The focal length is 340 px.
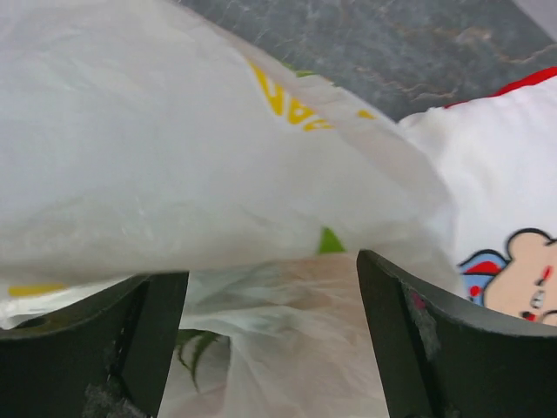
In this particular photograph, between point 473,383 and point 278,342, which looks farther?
point 278,342

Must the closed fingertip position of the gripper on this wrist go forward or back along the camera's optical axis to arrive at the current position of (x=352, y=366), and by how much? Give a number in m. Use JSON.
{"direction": "forward", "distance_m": 0.023}

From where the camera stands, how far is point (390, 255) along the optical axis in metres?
0.171

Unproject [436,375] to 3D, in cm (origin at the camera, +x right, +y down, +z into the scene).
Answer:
(3.7, 3.8, 7.8)

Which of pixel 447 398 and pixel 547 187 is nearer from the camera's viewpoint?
pixel 447 398

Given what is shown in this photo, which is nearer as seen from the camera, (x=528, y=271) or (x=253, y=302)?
(x=253, y=302)

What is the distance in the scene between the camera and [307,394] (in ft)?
0.555

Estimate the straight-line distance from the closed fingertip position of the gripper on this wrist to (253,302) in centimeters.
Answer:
3.5

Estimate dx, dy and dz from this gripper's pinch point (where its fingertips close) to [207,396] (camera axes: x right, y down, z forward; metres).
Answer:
(-0.036, 0.082, 0.037)

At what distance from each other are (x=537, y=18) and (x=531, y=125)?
15.3 centimetres

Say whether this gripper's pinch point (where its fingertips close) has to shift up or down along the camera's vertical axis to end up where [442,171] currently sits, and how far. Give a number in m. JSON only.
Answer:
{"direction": "up", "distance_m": 0.047}

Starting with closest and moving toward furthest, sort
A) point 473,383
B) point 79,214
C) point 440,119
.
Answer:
1. point 473,383
2. point 79,214
3. point 440,119

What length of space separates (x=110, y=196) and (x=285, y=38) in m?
0.192

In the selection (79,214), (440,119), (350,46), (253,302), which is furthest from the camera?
(350,46)

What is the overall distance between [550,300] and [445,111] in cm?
16.0

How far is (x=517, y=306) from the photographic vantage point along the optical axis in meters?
0.247

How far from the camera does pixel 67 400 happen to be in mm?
66

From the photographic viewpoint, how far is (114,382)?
0.268ft

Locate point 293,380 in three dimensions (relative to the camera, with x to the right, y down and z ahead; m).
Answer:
(0.008, 0.086, 0.170)

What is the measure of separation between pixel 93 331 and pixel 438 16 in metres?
0.340

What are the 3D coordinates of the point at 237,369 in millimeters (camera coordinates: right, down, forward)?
(-20, 82, 174)

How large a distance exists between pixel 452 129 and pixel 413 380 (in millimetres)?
190

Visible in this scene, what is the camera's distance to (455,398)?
71 mm

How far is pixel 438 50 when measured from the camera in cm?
29.0

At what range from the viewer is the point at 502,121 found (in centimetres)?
22.9

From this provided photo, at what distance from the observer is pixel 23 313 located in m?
0.147

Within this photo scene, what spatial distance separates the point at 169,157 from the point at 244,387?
119 millimetres
